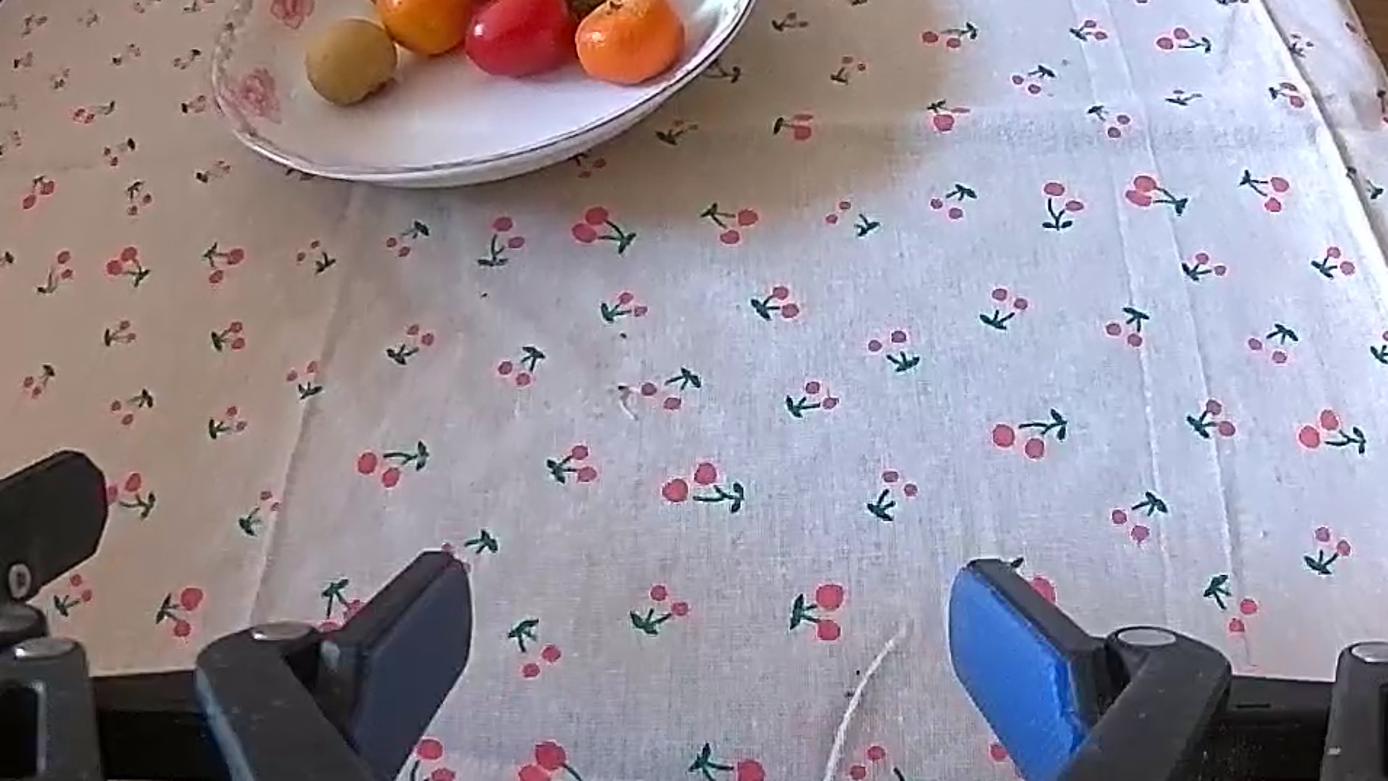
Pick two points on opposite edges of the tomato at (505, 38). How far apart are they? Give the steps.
Physical size ≈ 3.6 cm
Opposite edges: (466, 53), (570, 16)
Size in the image = √((570 − 466)² + (53 − 16)²) = 110 px
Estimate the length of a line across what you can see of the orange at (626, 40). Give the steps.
Physical size ≈ 3.3 cm
Opposite edges: (581, 63), (677, 15)
Size in the image = √((677 − 581)² + (63 − 15)²) = 107 px
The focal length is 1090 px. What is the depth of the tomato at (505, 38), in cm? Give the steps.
Distance from the camera = focal length × physical size ÷ size in the image = 1090 × 3.6 ÷ 110 = 35.7 cm
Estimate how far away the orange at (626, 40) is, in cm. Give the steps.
Distance from the camera = focal length × physical size ÷ size in the image = 1090 × 3.3 ÷ 107 = 33.6 cm
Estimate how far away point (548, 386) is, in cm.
28.4
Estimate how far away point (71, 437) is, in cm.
28.4
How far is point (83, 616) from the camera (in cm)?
25.0
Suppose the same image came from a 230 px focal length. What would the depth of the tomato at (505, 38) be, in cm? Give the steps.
Distance from the camera = focal length × physical size ÷ size in the image = 230 × 3.6 ÷ 110 = 7.5 cm
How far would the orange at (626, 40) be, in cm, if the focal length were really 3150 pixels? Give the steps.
Distance from the camera = focal length × physical size ÷ size in the image = 3150 × 3.3 ÷ 107 = 97.1 cm
